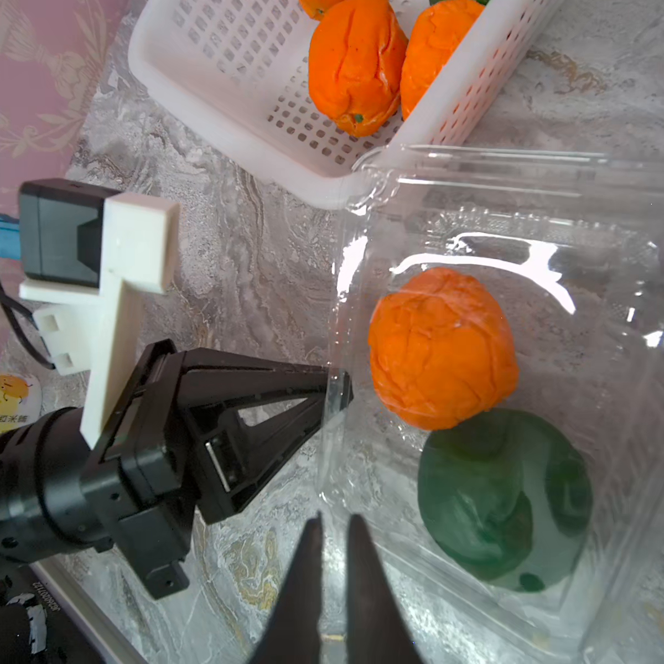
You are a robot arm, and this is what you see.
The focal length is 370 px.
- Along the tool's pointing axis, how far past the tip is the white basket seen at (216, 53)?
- About 31.5cm, forward only.
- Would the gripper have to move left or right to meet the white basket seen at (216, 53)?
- My answer: left.
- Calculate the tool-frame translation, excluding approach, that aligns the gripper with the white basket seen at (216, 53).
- It's 9.8cm left and 13.9cm up.
